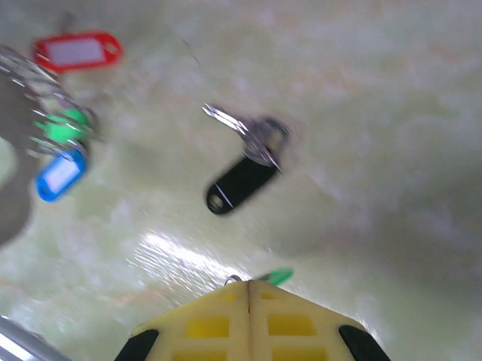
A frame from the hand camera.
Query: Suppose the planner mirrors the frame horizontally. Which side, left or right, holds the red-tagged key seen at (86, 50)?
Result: Right.
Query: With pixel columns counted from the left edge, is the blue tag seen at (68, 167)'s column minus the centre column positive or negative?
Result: Negative.
